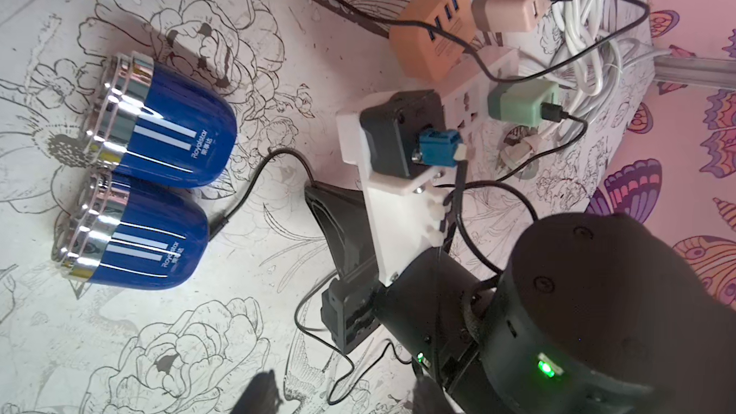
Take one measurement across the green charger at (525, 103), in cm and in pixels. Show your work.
Actual size ≈ 4.2 cm
Edge pixels: (523, 82), (528, 127)
Size in the image = √((528 − 523)² + (127 − 82)²) = 45 px
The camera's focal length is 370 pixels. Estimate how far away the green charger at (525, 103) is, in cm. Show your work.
Distance from the camera = focal length × actual size ÷ size in the image = 370 × 4.2 ÷ 45 = 34.5 cm
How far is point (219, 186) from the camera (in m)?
0.246
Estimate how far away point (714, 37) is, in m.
0.621
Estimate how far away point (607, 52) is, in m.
0.508
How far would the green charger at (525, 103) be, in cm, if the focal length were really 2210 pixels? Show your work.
Distance from the camera = focal length × actual size ÷ size in the image = 2210 × 4.2 ÷ 45 = 206.3 cm
